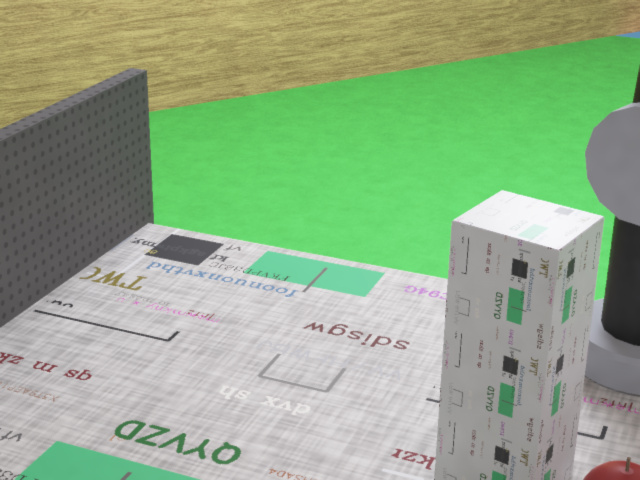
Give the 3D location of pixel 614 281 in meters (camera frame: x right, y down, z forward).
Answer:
(0.247, 0.035, 0.963)

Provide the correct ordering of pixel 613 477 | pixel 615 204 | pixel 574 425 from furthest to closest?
pixel 615 204 → pixel 574 425 → pixel 613 477

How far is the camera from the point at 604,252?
2.939 metres

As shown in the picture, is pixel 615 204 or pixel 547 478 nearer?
pixel 547 478

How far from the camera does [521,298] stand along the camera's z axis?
74.3 centimetres

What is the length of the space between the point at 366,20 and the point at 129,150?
10.497ft

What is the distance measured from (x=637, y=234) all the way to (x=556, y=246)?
0.235 metres

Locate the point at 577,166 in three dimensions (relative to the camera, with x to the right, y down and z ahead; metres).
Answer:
(0.788, -0.225, 3.517)

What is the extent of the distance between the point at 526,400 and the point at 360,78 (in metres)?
3.667

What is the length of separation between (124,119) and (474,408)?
0.553 m

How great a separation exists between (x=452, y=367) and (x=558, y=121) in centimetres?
324.3

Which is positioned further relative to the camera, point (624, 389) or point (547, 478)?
point (624, 389)

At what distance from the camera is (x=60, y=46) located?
369.3 centimetres

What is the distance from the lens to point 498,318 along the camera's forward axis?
2.492 ft

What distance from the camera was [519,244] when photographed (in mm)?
731

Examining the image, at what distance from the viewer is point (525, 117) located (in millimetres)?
3954

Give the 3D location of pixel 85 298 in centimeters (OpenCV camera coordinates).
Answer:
(-22.5, 5.6, 110.2)

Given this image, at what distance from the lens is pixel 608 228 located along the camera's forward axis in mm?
3081

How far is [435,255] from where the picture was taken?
290.6cm

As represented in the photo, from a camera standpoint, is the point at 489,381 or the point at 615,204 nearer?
the point at 489,381

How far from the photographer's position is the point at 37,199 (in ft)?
3.498

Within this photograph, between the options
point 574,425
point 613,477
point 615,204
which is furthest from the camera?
point 615,204

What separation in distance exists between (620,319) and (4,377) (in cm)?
52.0
